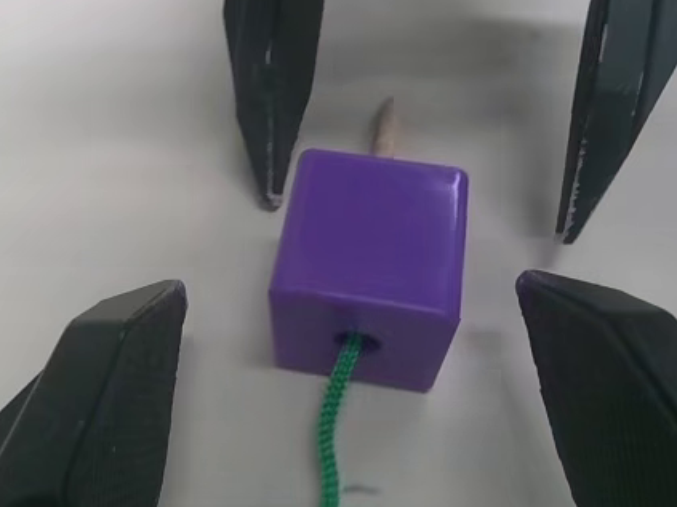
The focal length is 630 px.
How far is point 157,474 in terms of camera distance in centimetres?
7.9

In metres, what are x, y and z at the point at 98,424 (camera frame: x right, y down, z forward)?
(-0.024, 0.017, 0.060)

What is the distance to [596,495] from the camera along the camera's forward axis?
0.08 meters

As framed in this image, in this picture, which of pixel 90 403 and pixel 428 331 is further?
pixel 428 331

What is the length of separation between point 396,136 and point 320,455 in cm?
7.8

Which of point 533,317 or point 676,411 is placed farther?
point 533,317

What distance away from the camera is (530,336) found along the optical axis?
91mm

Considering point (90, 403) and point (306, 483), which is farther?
point (306, 483)

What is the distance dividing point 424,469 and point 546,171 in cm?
7.3

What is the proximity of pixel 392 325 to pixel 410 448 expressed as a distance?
0.03 m

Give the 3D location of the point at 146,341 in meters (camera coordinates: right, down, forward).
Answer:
(-0.024, 0.011, 0.077)

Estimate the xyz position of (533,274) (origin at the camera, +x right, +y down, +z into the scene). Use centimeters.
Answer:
(2.8, 0.3, 9.3)

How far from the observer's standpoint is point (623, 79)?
110 mm

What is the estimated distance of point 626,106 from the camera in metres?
0.11

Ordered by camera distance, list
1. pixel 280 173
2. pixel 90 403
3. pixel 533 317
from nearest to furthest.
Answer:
pixel 90 403, pixel 533 317, pixel 280 173

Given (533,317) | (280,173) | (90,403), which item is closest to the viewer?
(90,403)

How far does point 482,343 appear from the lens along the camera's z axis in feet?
0.39

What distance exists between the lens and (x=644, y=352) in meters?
0.07

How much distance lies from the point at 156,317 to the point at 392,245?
37 millimetres

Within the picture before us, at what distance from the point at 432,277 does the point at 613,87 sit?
4.9 cm

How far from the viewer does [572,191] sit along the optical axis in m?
0.12

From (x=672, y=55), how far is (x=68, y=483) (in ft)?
0.37

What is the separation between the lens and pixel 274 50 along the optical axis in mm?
122
